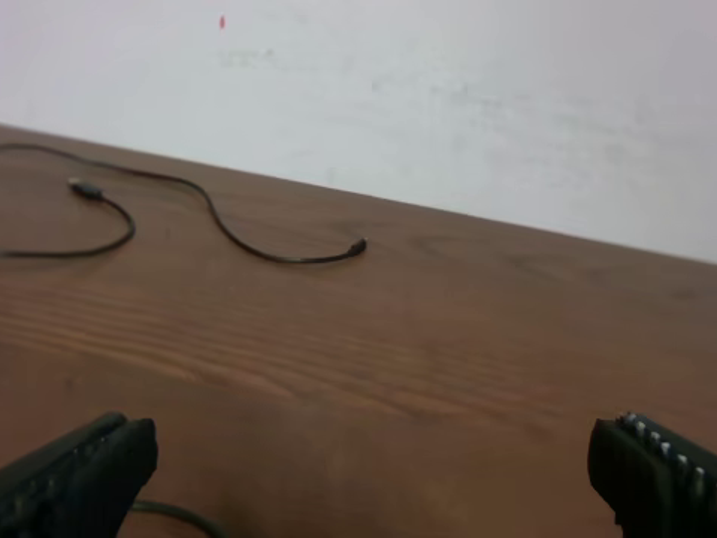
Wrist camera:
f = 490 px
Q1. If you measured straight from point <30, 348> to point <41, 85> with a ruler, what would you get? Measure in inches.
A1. ~16.2 in

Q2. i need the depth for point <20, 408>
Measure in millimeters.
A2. ~278 mm

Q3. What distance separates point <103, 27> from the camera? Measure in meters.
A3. ~0.544 m

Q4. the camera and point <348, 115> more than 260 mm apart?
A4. yes

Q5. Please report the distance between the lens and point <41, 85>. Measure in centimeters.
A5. ~58.2 cm

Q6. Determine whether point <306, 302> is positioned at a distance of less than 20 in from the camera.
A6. yes

